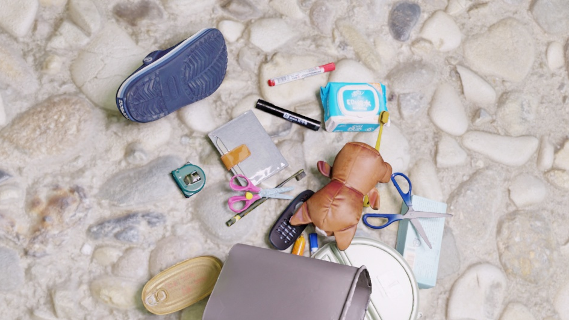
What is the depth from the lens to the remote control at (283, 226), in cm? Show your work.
Edge pixels: (313, 191), (273, 248)
Actual size across the view ≈ 13.0 cm
Apparent size = √((313 − 273)² + (248 − 191)²) = 70 px
Focal length ≈ 550 px
Depth = focal length × actual size / apparent size = 550 × 13.0 / 70 = 102.1 cm
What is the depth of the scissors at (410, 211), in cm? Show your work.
Edge pixels: (392, 173), (452, 216)
Actual size across the view ≈ 14.1 cm
Apparent size = √((452 − 392)² + (216 − 173)²) = 74 px
Depth = focal length × actual size / apparent size = 550 × 14.1 / 74 = 104.8 cm
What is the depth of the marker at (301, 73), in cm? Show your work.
Edge pixels: (267, 84), (335, 65)
Actual size across the view ≈ 14.0 cm
Apparent size = √((335 − 267)² + (84 − 65)²) = 71 px
Depth = focal length × actual size / apparent size = 550 × 14.0 / 71 = 108.5 cm
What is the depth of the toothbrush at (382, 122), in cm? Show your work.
Edge pixels: (385, 110), (368, 206)
Actual size across the view ≈ 19.0 cm
Apparent size = √((385 − 368)² + (206 − 110)²) = 97 px
Depth = focal length × actual size / apparent size = 550 × 19.0 / 97 = 107.7 cm
